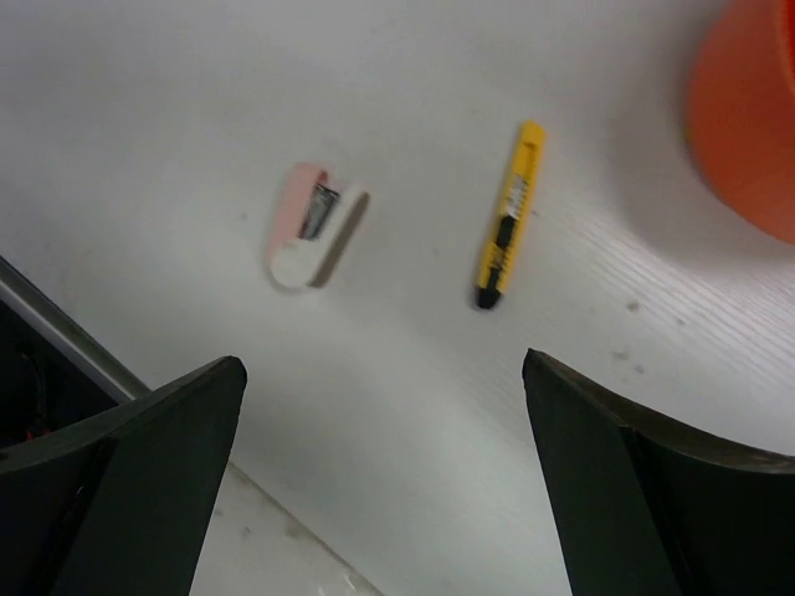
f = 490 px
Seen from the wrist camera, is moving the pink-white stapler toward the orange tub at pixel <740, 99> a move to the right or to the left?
right
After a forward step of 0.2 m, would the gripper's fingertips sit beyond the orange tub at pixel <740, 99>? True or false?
true
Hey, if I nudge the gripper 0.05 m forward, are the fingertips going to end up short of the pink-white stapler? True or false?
true
